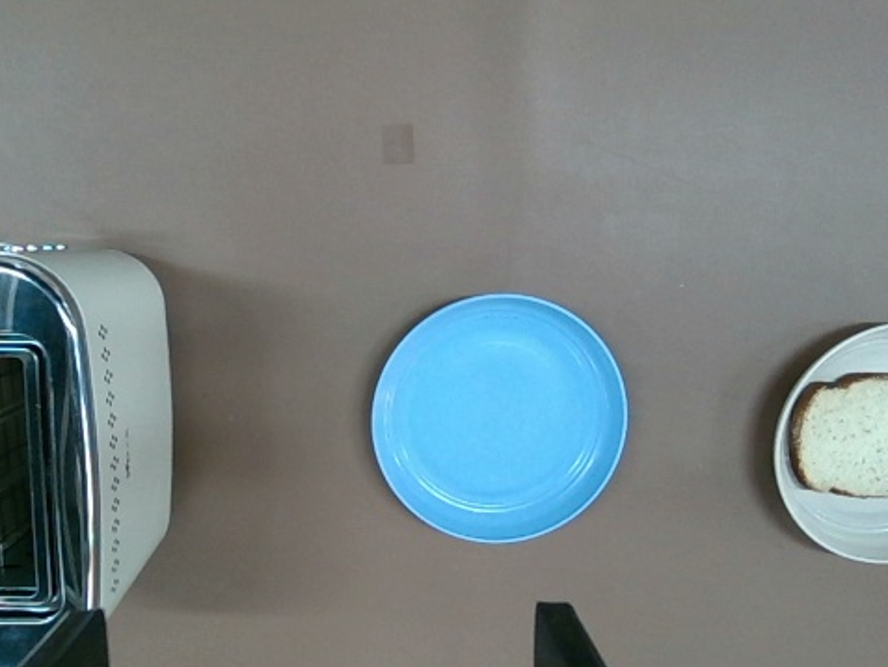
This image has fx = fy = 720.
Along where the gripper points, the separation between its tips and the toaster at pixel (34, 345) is 224 millimetres.
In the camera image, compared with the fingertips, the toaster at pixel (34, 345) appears higher.
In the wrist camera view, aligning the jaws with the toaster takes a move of 171 millimetres to the left and 45 millimetres up.
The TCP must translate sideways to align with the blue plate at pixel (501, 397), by 111 millimetres to the right.
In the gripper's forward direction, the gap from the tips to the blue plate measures 408 millimetres.
